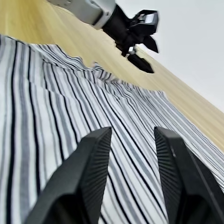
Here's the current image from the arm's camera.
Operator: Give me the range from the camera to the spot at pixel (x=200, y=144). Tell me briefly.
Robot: 12.7 inches from the camera.
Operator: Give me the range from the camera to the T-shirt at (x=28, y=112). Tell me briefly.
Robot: 7.3 inches from the camera.
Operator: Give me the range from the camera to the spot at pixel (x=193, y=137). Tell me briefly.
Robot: 13.1 inches from the camera.
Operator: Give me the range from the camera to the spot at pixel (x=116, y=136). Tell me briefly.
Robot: 8.9 inches from the camera.
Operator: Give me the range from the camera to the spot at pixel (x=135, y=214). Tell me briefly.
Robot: 5.8 inches from the camera.
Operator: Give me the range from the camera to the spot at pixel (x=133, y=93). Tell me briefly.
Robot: 14.6 inches from the camera.
